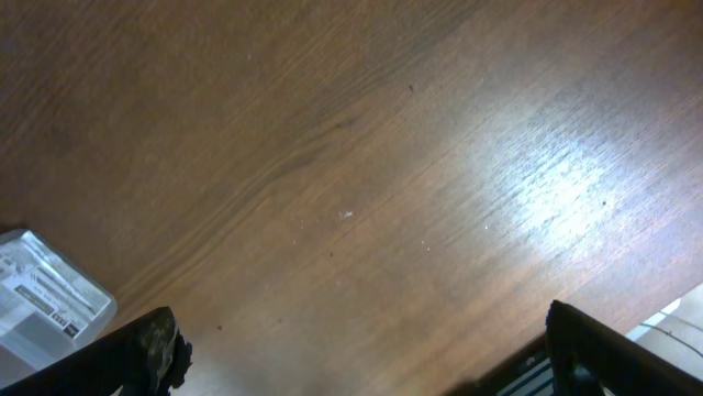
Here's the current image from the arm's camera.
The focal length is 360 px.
Q1. How far must I push the gripper forward so the fingertips line up with the container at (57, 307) in cm? Digits only.
A1. 14.4

Q2. How far must I translate sideways so my jaws align with the container in cm? Digits only. Use signs: + is right.
A2. -23.1

